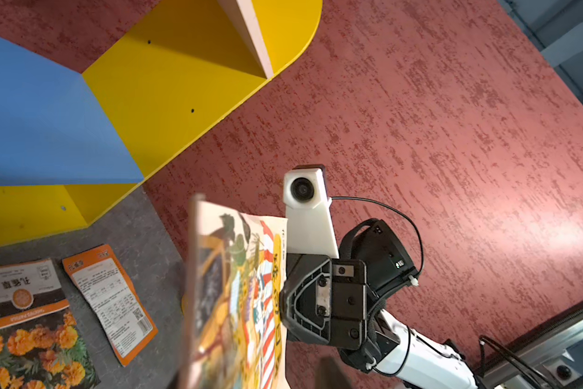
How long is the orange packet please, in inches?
approx. 6.9 in

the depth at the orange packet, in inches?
approx. 20.0 in

